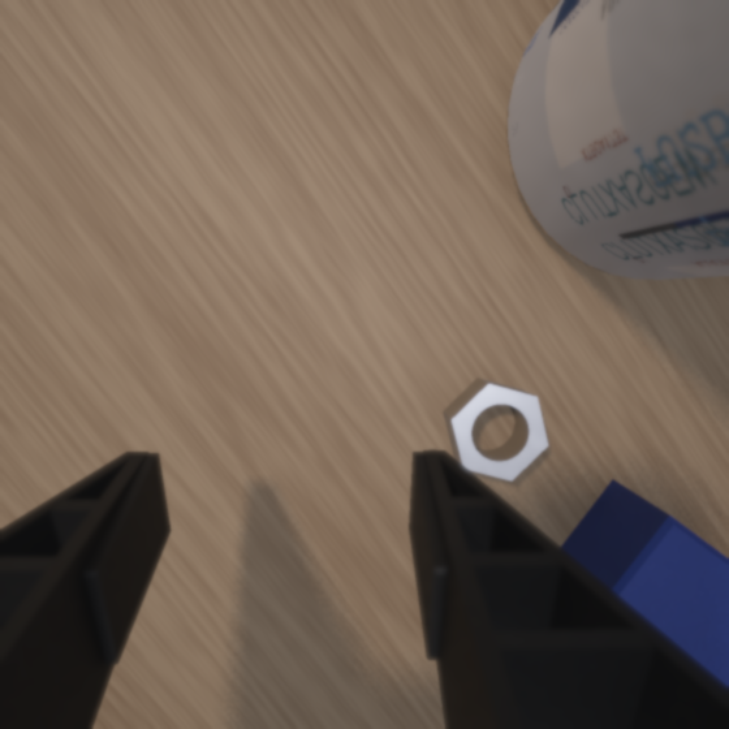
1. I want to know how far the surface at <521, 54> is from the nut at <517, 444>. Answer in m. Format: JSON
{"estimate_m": 0.086}
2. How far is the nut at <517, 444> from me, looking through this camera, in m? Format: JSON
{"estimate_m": 0.135}
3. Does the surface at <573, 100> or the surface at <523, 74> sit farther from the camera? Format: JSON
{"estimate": "surface at <523, 74>"}
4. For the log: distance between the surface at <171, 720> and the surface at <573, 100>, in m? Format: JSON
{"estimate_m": 0.157}
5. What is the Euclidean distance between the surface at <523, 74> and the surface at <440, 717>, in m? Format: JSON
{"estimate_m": 0.147}
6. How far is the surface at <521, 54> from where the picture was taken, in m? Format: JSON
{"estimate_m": 0.131}
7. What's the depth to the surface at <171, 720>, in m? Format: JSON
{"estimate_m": 0.143}
